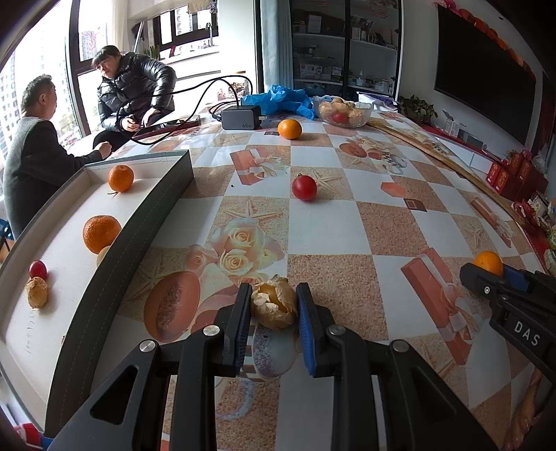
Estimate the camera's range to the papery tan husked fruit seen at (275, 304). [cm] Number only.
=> 9.9
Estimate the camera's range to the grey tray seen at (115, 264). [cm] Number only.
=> 11.2
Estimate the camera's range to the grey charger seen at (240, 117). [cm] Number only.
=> 32.6
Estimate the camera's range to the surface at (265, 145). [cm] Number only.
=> 28.4
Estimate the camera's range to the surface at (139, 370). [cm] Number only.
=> 5.1
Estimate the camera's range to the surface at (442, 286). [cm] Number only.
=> 12.2
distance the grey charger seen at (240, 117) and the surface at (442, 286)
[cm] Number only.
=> 36.8
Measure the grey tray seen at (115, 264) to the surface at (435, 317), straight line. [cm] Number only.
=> 21.8
